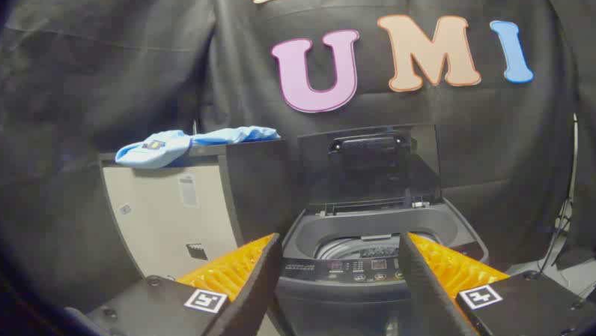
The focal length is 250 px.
Question: The light blue clothes at column 185, row 142 is how far from point column 483, row 203? In millimeters, please. A rough figure will do.
Answer: 869

Question: Verify: point column 411, row 121 has smaller depth from the camera than the light blue clothes at column 185, row 142.
Answer: No

Question: Find the depth of point column 484, row 175. In millimeters, please. A rough figure will do.
Answer: 634

